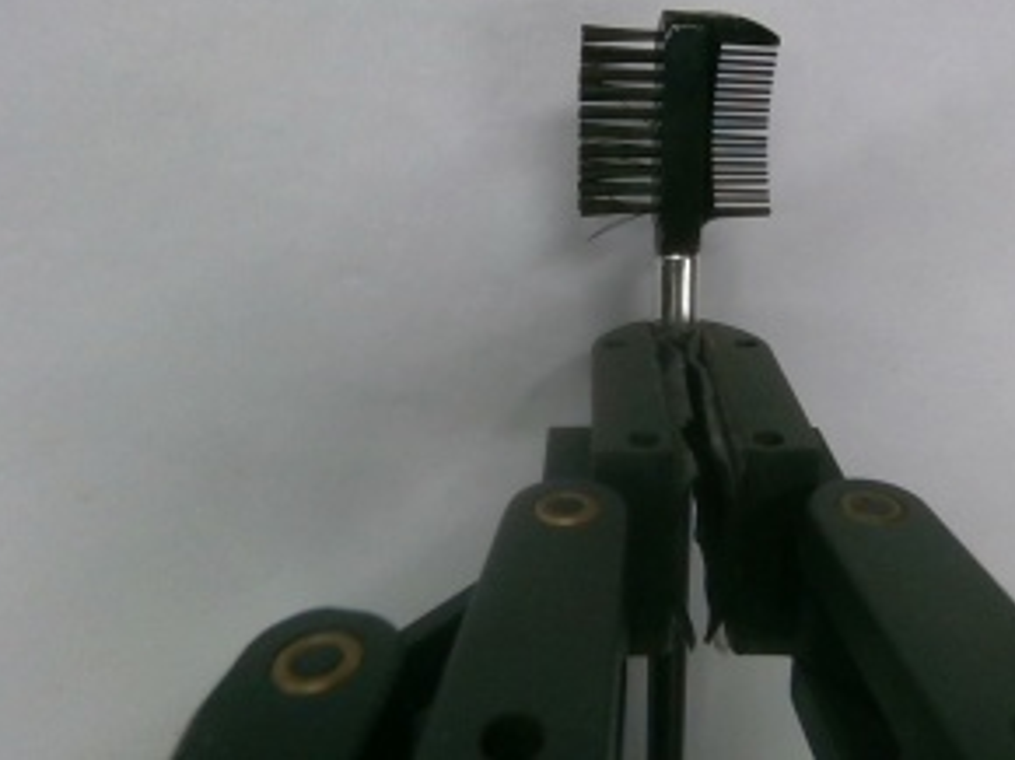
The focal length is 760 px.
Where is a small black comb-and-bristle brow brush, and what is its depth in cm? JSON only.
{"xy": [677, 78], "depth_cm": 8.1}
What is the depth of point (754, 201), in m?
0.086
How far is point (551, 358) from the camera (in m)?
0.115
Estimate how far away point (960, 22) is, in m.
0.118
